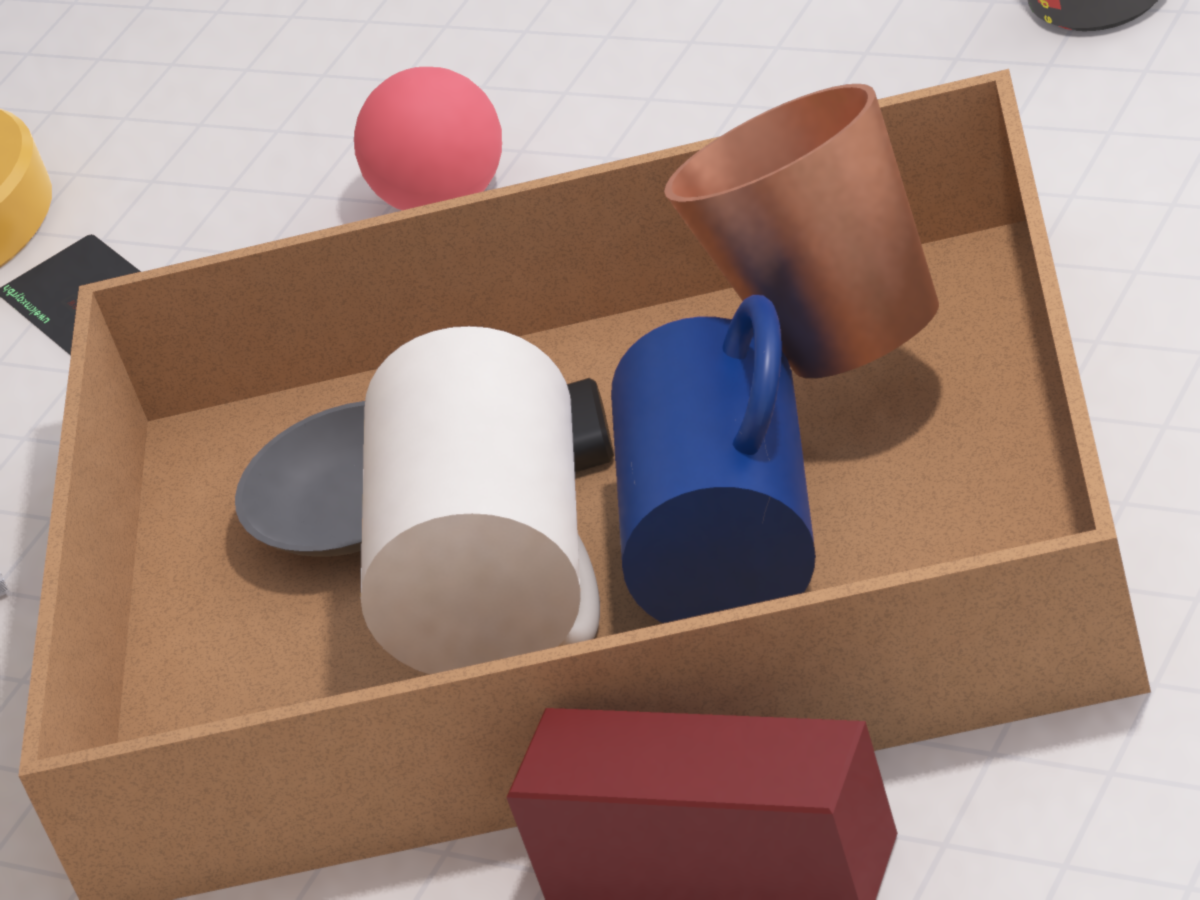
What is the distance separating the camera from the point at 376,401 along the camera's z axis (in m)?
1.397

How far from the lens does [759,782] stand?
4.099 feet

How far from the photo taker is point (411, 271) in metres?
1.553

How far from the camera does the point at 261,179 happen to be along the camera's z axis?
5.670ft

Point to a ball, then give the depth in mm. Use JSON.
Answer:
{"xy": [427, 138], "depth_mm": 1621}

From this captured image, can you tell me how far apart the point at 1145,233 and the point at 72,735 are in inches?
19.23

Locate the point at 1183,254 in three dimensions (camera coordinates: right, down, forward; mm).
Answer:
(239, -80, 1509)

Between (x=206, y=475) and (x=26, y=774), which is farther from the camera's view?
(x=206, y=475)

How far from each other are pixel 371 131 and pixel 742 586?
35.2 cm

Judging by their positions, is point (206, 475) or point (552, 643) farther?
point (206, 475)

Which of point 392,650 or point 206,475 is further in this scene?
point 206,475

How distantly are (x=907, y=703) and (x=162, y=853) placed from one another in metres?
0.278

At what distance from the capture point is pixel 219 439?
1574mm

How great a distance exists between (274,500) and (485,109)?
0.744ft

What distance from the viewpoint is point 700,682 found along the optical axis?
4.292 feet

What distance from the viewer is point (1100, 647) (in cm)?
130.5

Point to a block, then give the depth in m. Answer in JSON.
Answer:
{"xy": [702, 807], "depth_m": 1.249}

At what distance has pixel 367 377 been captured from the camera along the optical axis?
5.187 feet

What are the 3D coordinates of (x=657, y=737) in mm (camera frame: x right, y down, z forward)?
(20, 100, 1279)
